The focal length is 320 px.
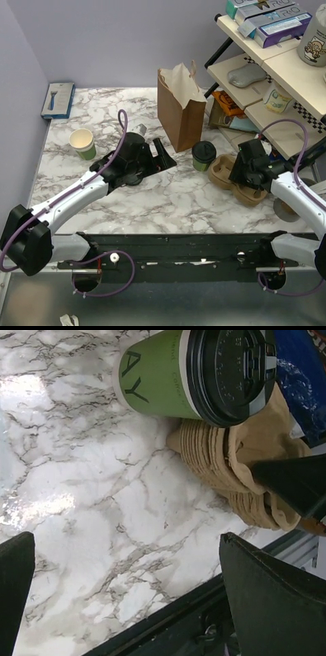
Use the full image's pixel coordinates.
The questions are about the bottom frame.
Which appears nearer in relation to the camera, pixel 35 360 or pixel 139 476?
pixel 35 360

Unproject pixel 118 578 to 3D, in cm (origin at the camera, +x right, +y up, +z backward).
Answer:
(-4.9, -9.4, -34.9)

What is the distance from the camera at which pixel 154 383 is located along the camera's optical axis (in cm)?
25.4

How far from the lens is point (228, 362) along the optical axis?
9.08 inches

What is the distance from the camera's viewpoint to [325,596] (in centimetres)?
7.8

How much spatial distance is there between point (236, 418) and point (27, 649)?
0.270 m

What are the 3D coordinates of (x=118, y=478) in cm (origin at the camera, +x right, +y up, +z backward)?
(-4.6, 1.4, -32.9)

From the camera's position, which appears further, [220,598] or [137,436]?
[220,598]

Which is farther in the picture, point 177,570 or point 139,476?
point 177,570

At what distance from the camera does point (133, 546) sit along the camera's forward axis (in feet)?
1.175

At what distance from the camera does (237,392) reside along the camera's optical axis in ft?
0.795

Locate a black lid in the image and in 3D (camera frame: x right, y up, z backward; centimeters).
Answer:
(231,360), at (4.8, 9.4, -23.3)

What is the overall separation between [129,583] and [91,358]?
237 millimetres

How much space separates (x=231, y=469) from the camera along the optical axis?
314 mm

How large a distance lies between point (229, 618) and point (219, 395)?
39.1cm

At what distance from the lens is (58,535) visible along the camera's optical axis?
28.8cm

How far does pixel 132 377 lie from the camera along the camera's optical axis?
0.275m

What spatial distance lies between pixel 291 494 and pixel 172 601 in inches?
8.17
